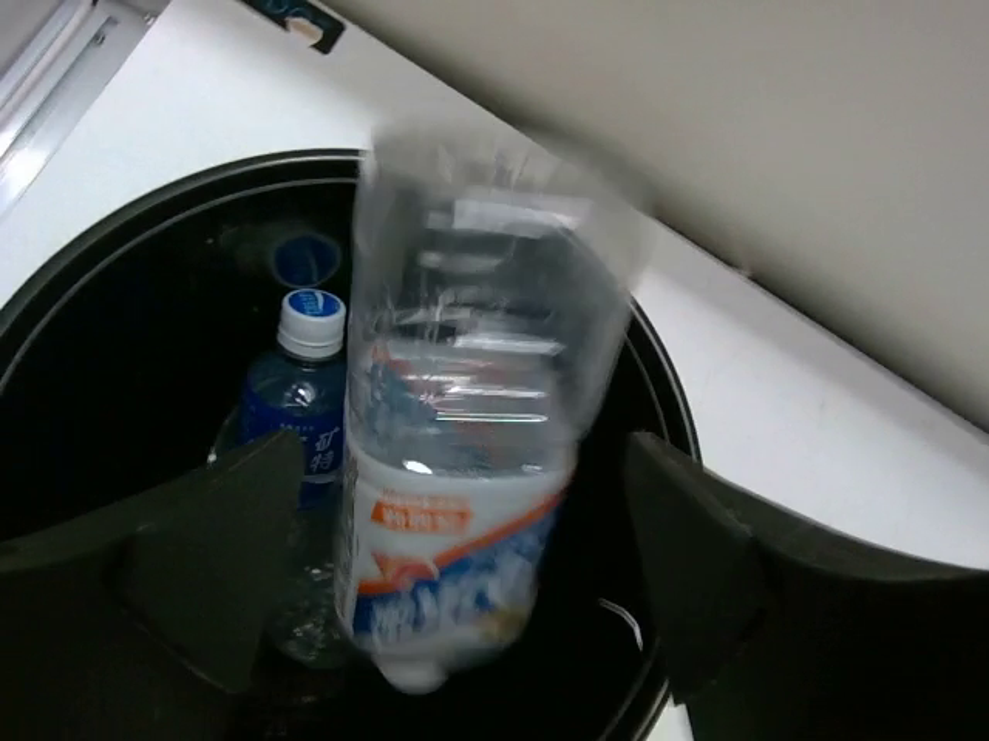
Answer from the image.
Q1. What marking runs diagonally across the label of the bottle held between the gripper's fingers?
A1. An orange stripe runs diagonally across the label, along the edge of a blue area.

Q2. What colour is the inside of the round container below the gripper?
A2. Black

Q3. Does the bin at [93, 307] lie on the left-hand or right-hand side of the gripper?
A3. Left

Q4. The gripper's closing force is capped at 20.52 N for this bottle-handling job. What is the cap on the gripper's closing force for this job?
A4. The closing force is capped at 20.52 N.

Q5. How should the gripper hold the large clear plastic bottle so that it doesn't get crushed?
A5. Grip it gently around its sides, using only enough force to stop it slipping, because thin plastic dents easily.

